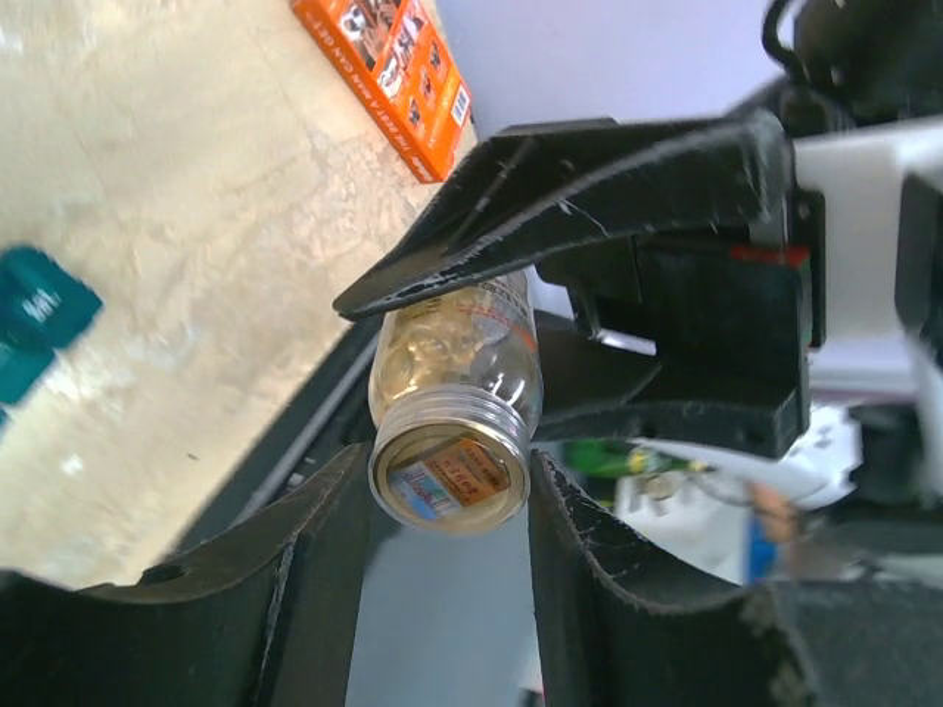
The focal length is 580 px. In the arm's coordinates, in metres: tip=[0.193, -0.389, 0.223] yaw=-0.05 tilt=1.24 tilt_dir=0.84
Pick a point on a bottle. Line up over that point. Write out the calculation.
Bottle: at (457, 383)
Spot straight below the gripper: (30, 408)
Error right in the picture ≈ -0.006 m (measured in the arm's xy plane; from this camera angle, the point appears right of the landing spot)
Error up in the picture ≈ 0.019 m
Picture right, in the arm's axes = (cos(yaw), sin(yaw)) = (cos(-0.05), sin(-0.05)) = (0.999, -0.050)
Picture up, in the arm's axes = (-sin(yaw), cos(yaw)) = (0.050, 0.999)
Move = error right × picture right + error up × picture up = -0.006 × (0.999, -0.050) + 0.019 × (0.050, 0.999) = (-0.005, 0.019) m
New position = tip + move = (0.193, -0.389) + (-0.005, 0.019) = (0.188, -0.370) m
Length of the move = √((-0.005)² + 0.019²) = 0.01965 m
Lined up before the move (within 0.02 m)? 0.01965 < 0.02, so yes
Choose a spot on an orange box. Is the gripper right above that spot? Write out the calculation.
Orange box: at (385, 44)
Spot straight below the gripper: (30, 408)
Error right in the picture ≈ 0.208 m
Error up in the picture ≈ 0.246 m
Picture right, in the arm's axes = (cos(yaw), sin(yaw)) = (cos(-0.05), sin(-0.05)) = (0.999, -0.050)
Picture up, in the arm's axes = (-sin(yaw), cos(yaw)) = (0.050, 0.999)
Move = error right × picture right + error up × picture up = 0.208 × (0.999, -0.050) + 0.246 × (0.050, 0.999) = (0.220, 0.235) m
New position = tip + move = (0.193, -0.389) + (0.220, 0.235) = (0.413, -0.154) m
Length of the move = √(0.220² + 0.235²) = 0.322 m
Lined up (within 0.02 m)? 0.322 ≥ 0.02, so no
